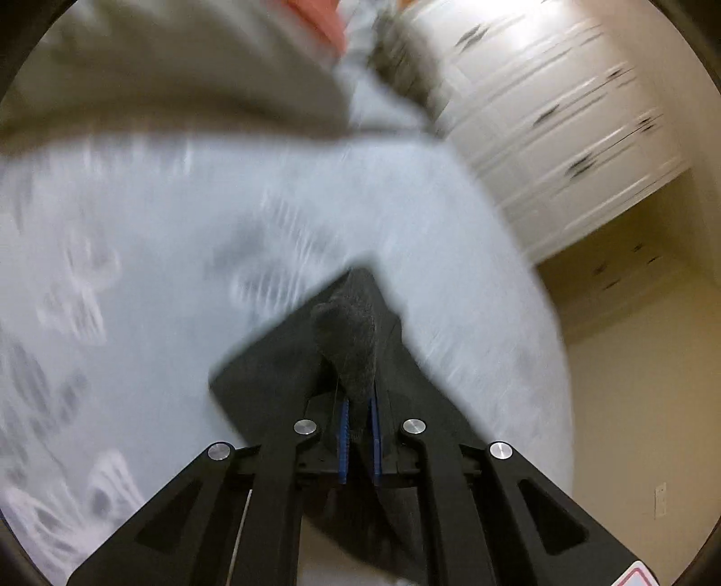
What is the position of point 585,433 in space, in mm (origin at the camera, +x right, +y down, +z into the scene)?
(1769, 1032, 1505)

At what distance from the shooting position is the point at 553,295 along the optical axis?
10.823 feet

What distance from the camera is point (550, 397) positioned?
0.666 m

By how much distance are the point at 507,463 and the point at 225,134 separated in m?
0.361

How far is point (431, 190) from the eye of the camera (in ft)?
2.116

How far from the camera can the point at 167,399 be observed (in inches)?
4.96

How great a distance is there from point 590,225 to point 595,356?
1.324m

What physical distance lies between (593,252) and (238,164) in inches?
175.42

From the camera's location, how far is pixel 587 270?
3.002 meters

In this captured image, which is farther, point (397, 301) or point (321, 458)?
point (397, 301)

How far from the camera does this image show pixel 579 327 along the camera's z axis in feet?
8.059

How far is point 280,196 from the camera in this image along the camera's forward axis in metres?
0.267

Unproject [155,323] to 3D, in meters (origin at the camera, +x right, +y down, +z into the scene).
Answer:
(-0.128, 0.013, 0.138)

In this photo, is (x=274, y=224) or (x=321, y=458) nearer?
(x=321, y=458)

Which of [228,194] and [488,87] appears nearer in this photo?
[228,194]

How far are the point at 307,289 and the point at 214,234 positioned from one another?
3.65 inches

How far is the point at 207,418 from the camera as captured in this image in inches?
5.42

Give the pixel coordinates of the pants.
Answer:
[352,352]

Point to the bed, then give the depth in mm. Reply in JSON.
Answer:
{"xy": [180, 271], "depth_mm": 164}
